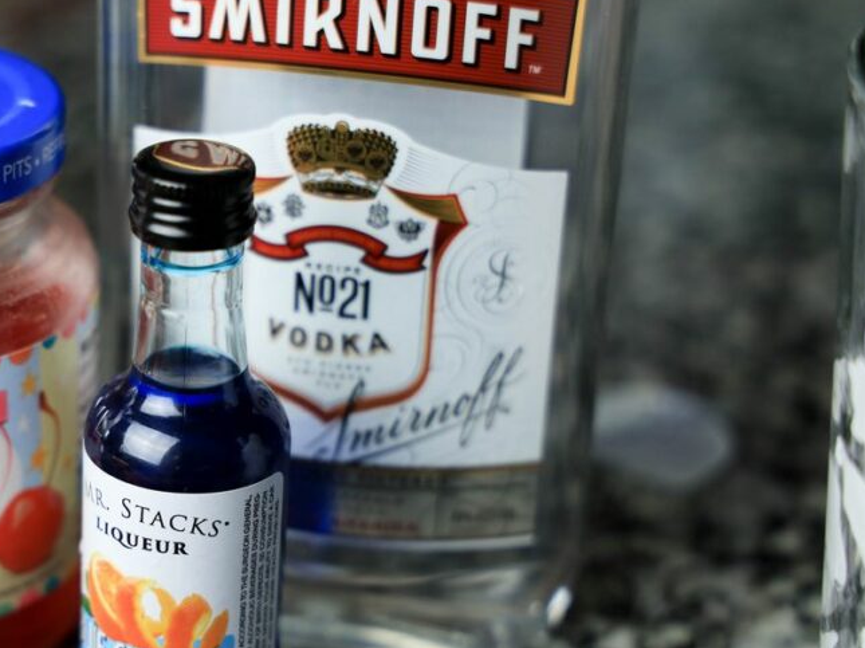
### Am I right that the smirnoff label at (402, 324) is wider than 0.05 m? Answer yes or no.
Yes.

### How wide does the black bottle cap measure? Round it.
0.02 m.

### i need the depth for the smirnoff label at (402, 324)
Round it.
0.49 m.

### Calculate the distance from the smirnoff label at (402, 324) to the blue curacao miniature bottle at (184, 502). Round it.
0.07 m.

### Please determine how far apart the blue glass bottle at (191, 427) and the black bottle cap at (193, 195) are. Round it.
0.04 m.

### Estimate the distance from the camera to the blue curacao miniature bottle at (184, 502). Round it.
0.45 m.

